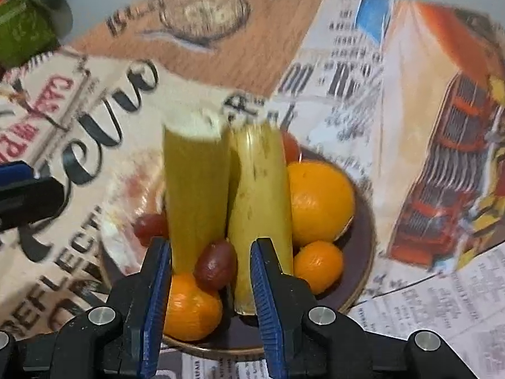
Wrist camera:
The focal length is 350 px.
**Question:** what's the real distance the dark red grape located at (x=215, y=264) to the small orange located at (x=192, y=314)
I need it in cm. No need to be exact. Number only.
**Answer:** 3

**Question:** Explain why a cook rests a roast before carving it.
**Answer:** Resting lets the juices settle back into the meat so fewer run out when it's cut.

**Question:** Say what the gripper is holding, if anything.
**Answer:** Nothing, it's open

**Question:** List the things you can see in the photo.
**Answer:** There are oranges, dark red grapes and long yellow pieces with cut ends on a dark plate, a printed cloth beneath it, and a black and blue gripper.

**Question:** Is the breadth of the dark red grape located at (x=215, y=264) smaller than 1 cm?
**Answer:** Nope

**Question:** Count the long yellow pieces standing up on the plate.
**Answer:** Two

